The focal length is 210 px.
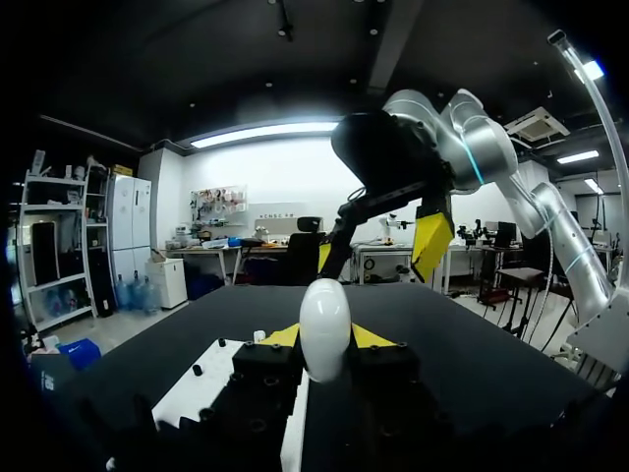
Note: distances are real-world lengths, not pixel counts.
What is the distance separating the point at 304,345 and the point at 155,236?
368.0cm

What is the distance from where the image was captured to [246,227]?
305.6 cm

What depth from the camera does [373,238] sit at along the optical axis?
3.01m

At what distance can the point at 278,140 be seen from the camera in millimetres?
3043

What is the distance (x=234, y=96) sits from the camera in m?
2.37

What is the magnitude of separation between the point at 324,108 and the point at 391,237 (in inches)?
91.15

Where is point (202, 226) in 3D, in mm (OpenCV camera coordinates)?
(-2141, -357, 3049)

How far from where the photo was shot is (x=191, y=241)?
267.1 centimetres

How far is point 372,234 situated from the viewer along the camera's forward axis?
300.9 cm

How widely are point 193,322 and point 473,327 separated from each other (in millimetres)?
562

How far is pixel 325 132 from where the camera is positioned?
9.775 ft

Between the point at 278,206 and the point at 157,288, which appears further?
the point at 278,206

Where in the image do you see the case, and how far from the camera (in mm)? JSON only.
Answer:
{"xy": [324, 329], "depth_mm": 102}

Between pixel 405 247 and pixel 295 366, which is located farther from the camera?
pixel 405 247

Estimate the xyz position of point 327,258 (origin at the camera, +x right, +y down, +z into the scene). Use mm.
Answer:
(-1, 10, 195)

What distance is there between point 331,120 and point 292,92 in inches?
32.37

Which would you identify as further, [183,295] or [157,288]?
[183,295]

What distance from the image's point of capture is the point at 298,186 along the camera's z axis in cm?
306.1
